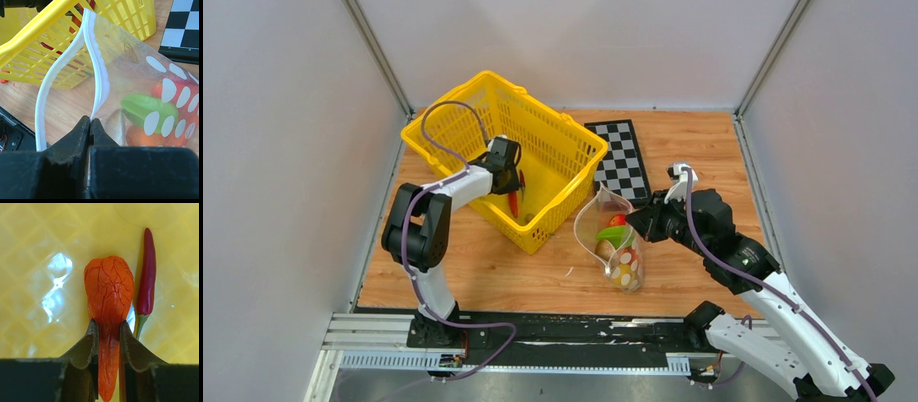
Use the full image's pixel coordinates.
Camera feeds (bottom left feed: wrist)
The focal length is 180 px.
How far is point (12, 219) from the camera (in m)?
0.14
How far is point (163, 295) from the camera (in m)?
0.17
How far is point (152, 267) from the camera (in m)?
0.15
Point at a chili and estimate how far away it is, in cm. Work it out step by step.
Location: (147, 273)
Endpoints: (141, 330), (152, 236)
Apparent span = sqrt((152 - 141)**2 + (330 - 236)**2) = 95 px
Real span ~ 8.5 cm
Depth = focal length * real span / apparent span = 180 * 8.5 / 95 = 16.1 cm
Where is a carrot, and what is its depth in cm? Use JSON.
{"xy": [108, 285], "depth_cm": 12.7}
